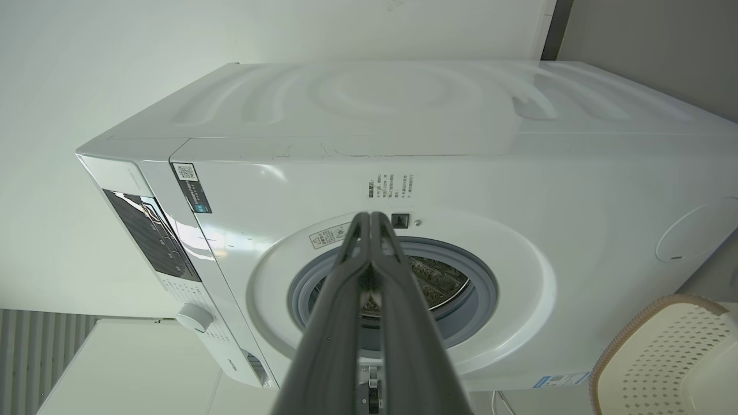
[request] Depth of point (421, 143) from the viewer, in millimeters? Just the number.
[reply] 329
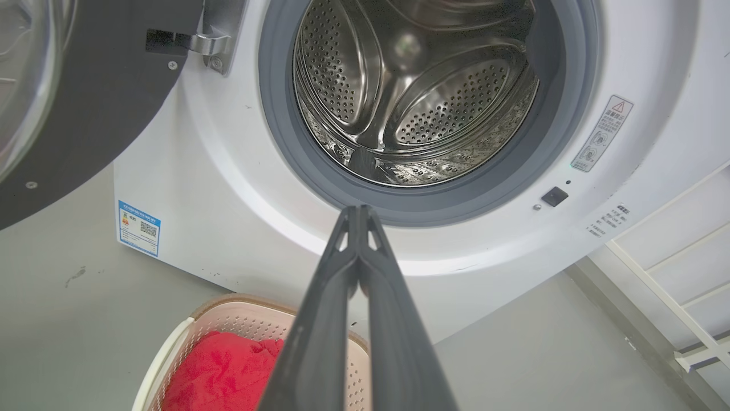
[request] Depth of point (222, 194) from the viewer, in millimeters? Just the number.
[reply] 387
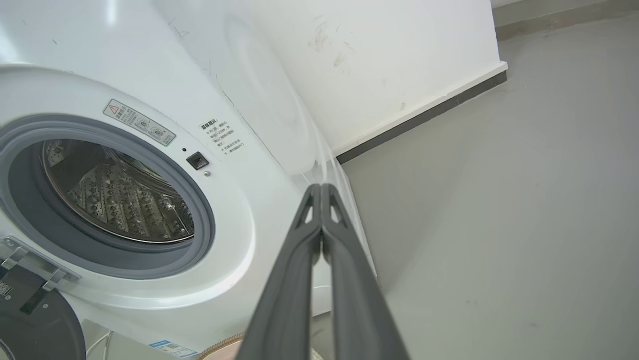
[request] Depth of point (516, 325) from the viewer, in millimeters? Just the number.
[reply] 405
